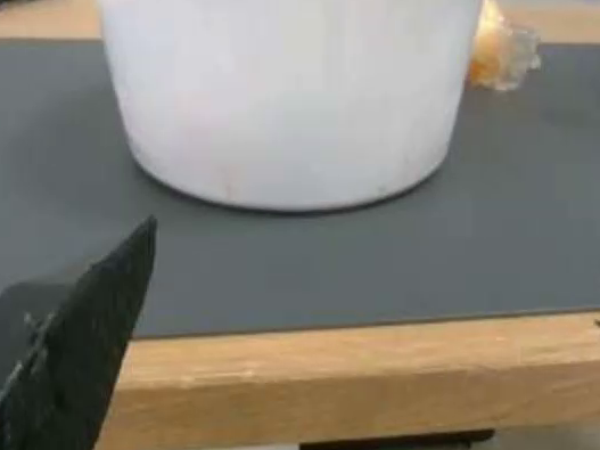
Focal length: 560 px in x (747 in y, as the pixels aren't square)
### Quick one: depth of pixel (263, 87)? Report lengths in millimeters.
The depth is 236 mm.

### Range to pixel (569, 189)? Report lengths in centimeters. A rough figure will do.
It's 29 cm away.

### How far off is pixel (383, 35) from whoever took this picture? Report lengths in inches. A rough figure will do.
Close to 9 in.

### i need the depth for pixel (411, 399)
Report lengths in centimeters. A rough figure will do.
20 cm from the camera.

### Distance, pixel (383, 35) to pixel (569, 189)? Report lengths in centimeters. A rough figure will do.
approx 13 cm

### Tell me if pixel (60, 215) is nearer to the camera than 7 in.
No.

